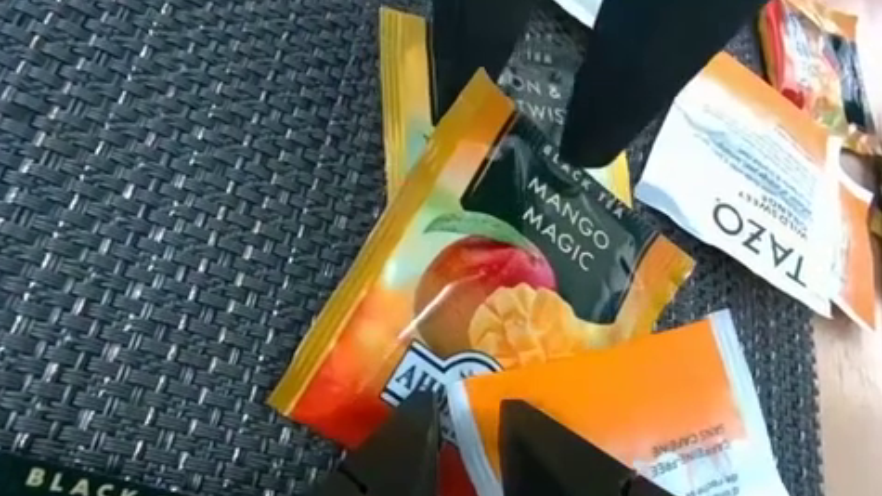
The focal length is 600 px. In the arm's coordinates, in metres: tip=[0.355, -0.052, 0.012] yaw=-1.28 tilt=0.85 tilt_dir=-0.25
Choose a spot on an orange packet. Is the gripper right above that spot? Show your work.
Orange packet: at (654, 441)
Where the gripper would land: (471, 422)
Error right in the picture ≈ 0.034 m
Error up in the picture ≈ -0.003 m
Picture right, in the arm's axes = (cos(yaw), sin(yaw)) = (cos(-1.28), sin(-1.28)) = (0.287, -0.958)
Picture up, in the arm's axes = (-sin(yaw), cos(yaw)) = (0.958, 0.287)
Move = error right × picture right + error up × picture up = 0.034 × (0.287, -0.958) + (-0.003) × (0.958, 0.287) = (0.007, -0.033) m
New position = tip + move = (0.355, -0.052) + (0.007, -0.033) = (0.362, -0.085) m
Length of the move = √(0.007² + (-0.033)²) = 0.034 m
Lined up (within 0.02 m)? 0.034 ≥ 0.02, so no
